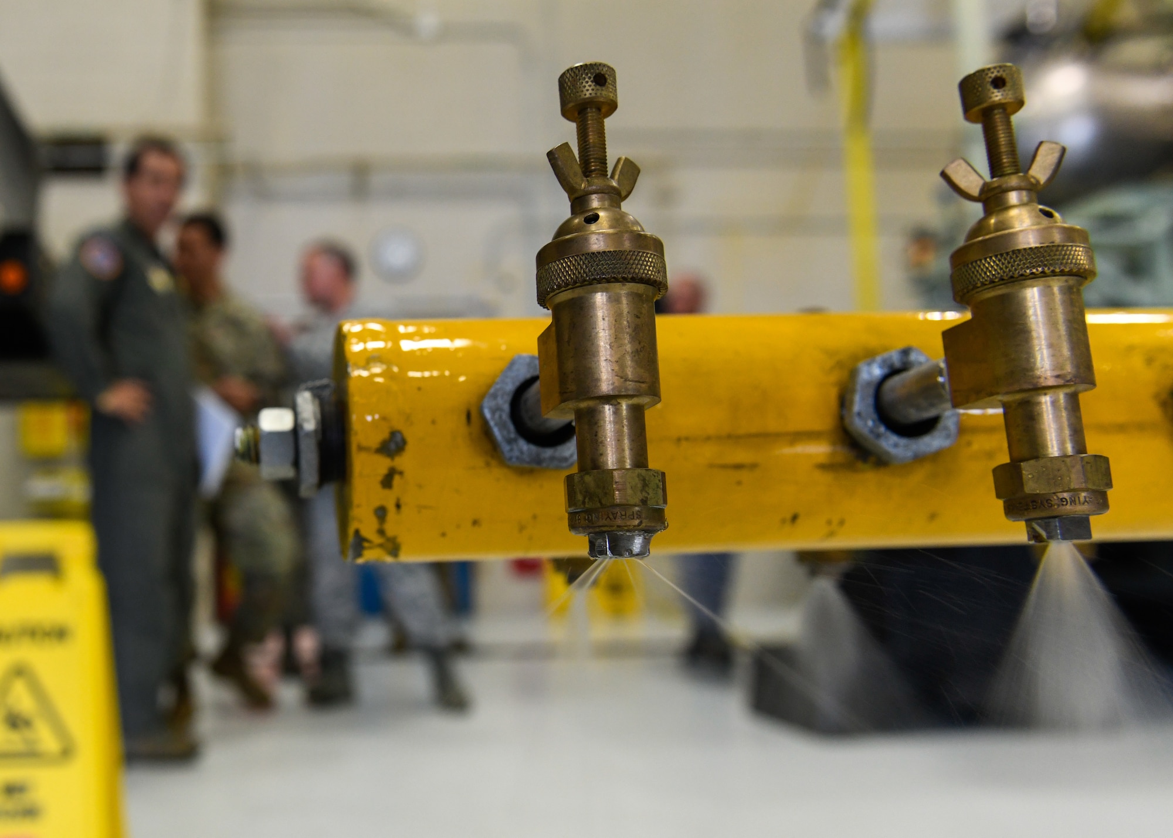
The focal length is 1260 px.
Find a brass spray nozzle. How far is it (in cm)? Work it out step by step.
Pixel: (600, 330)
Edge pixels: (586, 66), (618, 555)
Size in pixels = sqrt((618 - 586)^2 + (555 - 66)^2) = 490 px
Real size ≈ 11.6 cm
Distance = focal length * real size / size in pixels = 1260 * 11.6 / 490 = 29.8 cm
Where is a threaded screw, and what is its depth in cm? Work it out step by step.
Pixel: (589, 111)
Edge pixels: (586, 64), (593, 176)
Size in pixels = sqrt((593 - 586)^2 + (176 - 64)^2) = 112 px
Real size ≈ 2.8 cm
Distance = focal length * real size / size in pixels = 1260 * 2.8 / 112 = 31.5 cm
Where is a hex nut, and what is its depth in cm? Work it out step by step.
Pixel: (876, 426)
Edge pixels: (857, 365), (922, 455)
Size in pixels = sqrt((922 - 857)^2 + (455 - 365)^2) = 111 px
Real size ≈ 3.3 cm
Distance = focal length * real size / size in pixels = 1260 * 3.3 / 111 = 37.5 cm
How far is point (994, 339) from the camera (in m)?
0.307
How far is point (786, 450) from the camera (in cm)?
37.5
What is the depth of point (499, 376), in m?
0.364
